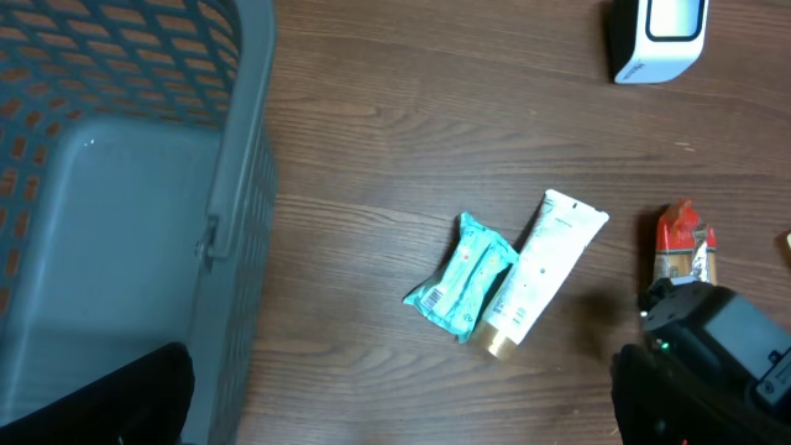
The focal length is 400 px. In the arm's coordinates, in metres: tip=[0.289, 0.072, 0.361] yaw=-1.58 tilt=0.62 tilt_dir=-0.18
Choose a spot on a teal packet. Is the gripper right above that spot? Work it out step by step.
Teal packet: pixel (446, 298)
Spot straight below the gripper: (358, 300)
Error right in the image ≈ 0.096 m
Error up in the image ≈ 0.005 m
Image right, in the arm's axes = (cos(yaw), sin(yaw)) = (cos(-1.58), sin(-1.58)) = (-0.009, -1.000)
Image up, in the arm's axes = (-sin(yaw), cos(yaw)) = (1.000, -0.009)
Move = error right × image right + error up × image up = 0.096 × (-0.009, -1.000) + 0.005 × (1.000, -0.009) = (0.004, -0.096) m
Goal = tip + move = (0.289, 0.072) + (0.004, -0.096) = (0.293, -0.024) m
Distance to move = √(0.004² + (-0.096)²) = 0.096 m
Lined up (within 0.02 m)? 0.096 ≥ 0.02, so no
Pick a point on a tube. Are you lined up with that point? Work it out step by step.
Tube: pixel (570, 221)
Spot straight below the gripper: (358, 300)
Error right in the image ≈ 0.240 m
Error up in the image ≈ 0.093 m
Image right, in the arm's axes = (cos(yaw), sin(yaw)) = (cos(-1.58), sin(-1.58)) = (-0.009, -1.000)
Image up, in the arm's axes = (-sin(yaw), cos(yaw)) = (1.000, -0.009)
Move = error right × image right + error up × image up = 0.240 × (-0.009, -1.000) + 0.093 × (1.000, -0.009) = (0.091, -0.241) m
Goal = tip + move = (0.289, 0.072) + (0.091, -0.241) = (0.380, -0.169) m
Distance to move = √(0.091² + (-0.241)²) = 0.258 m
Lined up (within 0.02 m)? 0.258 ≥ 0.02, so no
